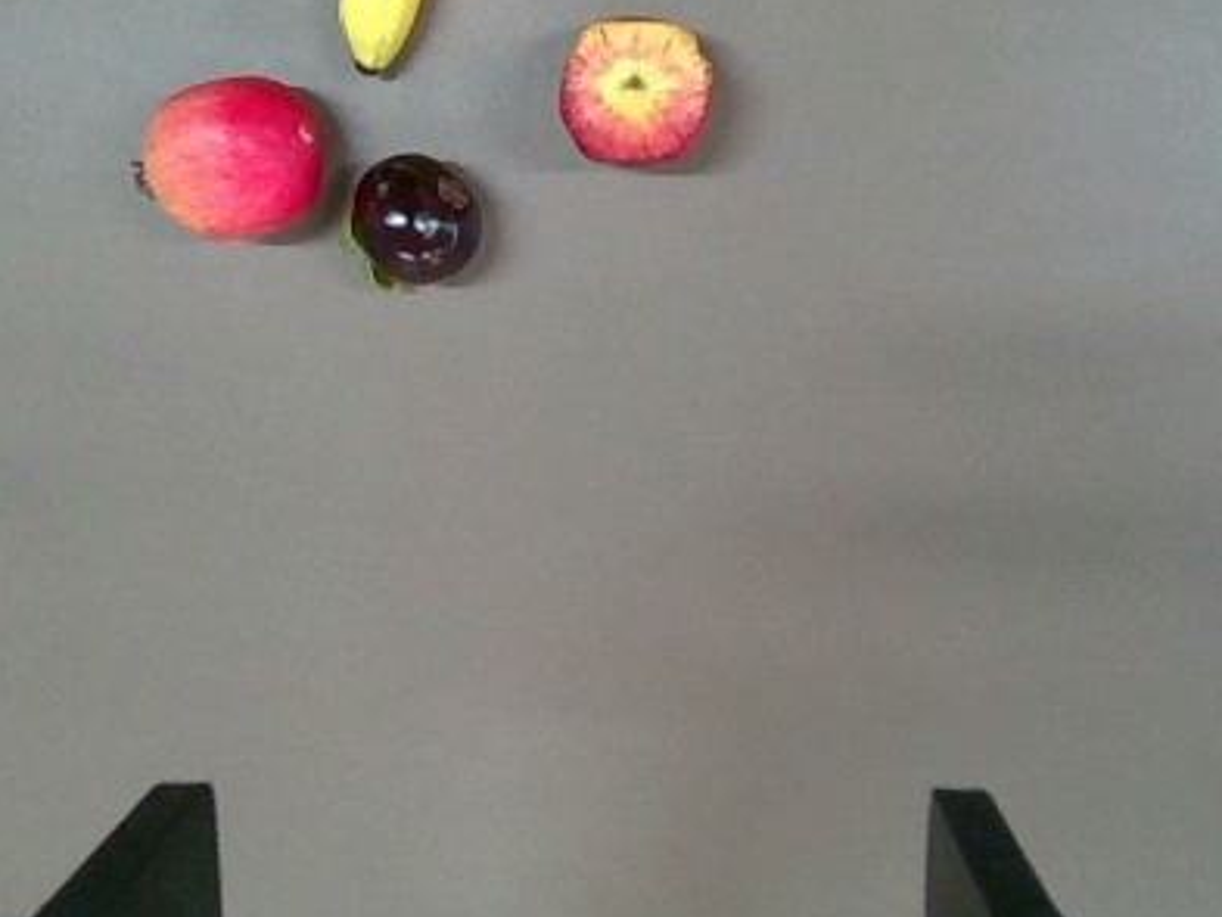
Q: A hand sweeping in sideways from the right side of the frame would come level with which one first, the plain red apple @ (237, 156) or the small apple @ (642, 91)?
A: The small apple
Q: Assuming the lens faces south, is the plain red apple @ (237, 156) west or east of the small apple @ (642, 91)?
A: East
